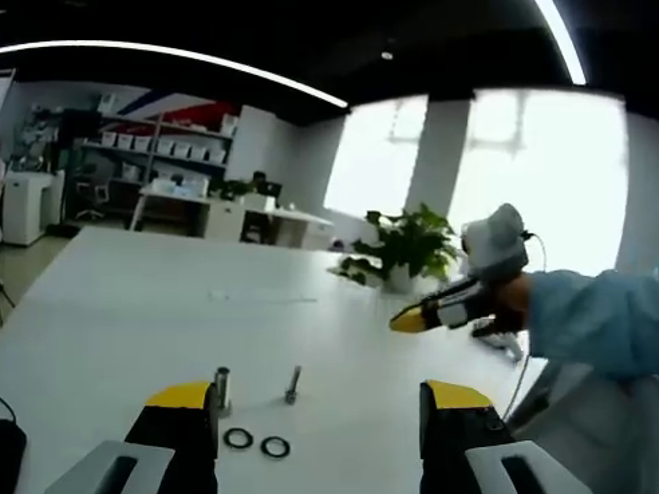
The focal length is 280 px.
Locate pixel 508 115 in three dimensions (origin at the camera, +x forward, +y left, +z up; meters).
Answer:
(2.286, -1.871, 1.377)

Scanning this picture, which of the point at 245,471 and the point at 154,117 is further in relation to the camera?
the point at 154,117

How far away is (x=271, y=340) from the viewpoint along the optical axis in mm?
510

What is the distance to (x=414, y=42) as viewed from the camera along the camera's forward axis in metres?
2.475

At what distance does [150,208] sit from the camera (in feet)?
13.646

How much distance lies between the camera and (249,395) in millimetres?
342

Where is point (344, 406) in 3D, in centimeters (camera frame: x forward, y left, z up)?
(37.2, -2.5, -23.5)

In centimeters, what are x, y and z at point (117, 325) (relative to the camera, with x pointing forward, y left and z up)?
(37.5, 36.7, -13.4)

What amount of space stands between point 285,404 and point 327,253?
1186 mm

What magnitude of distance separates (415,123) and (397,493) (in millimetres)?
3936

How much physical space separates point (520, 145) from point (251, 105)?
510.5 centimetres

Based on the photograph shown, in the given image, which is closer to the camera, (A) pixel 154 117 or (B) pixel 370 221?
(B) pixel 370 221

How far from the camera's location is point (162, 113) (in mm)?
4446

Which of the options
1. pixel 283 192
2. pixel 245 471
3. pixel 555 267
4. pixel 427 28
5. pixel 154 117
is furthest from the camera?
pixel 283 192

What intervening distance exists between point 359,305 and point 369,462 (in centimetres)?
57.0

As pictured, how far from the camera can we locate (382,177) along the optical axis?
12.683 ft

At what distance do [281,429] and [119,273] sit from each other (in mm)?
563

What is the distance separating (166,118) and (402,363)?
5911 mm

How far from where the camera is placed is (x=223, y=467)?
211mm

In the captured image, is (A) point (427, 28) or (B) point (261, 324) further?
(A) point (427, 28)

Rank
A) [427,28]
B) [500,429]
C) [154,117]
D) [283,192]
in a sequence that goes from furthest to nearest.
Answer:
[283,192], [154,117], [427,28], [500,429]

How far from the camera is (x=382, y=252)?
1.060m

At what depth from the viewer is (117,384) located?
0.844ft
